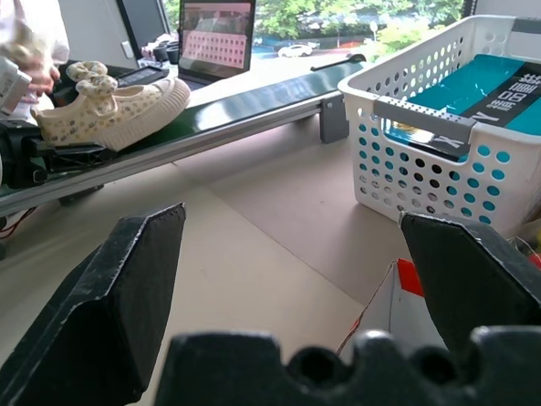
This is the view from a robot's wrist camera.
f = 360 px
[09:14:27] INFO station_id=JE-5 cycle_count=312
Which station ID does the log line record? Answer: JE-5
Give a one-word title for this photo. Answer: Conveyor
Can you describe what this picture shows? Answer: Between black gripper jaws, a cream patterned shoe sits on a green conveyor belt, with a white perforated basket holding a teal and black package to the right and a laptop near a window behind.
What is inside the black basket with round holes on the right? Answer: The basket is white; it holds a teal and black package.
Would you say point <487, 108> lies more than 0.2 metres from where the camera is? Answer: Yes
Work out how far the shoe at <109, 113> is from the camera's viewpoint. Answer: About 0.343 metres
